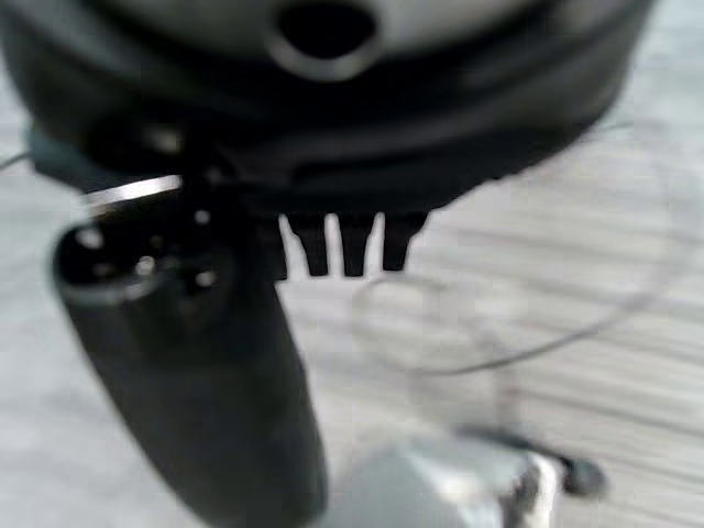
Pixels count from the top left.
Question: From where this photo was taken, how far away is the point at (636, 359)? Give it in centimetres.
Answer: 54.8 centimetres

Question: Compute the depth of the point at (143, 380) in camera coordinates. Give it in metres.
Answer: 0.060 metres

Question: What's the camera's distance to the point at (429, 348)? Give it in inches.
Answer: 22.7 inches

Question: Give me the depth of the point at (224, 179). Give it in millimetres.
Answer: 61 millimetres

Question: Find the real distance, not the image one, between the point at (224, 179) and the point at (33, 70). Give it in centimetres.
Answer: 2.9 centimetres

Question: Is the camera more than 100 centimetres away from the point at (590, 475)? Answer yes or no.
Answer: no

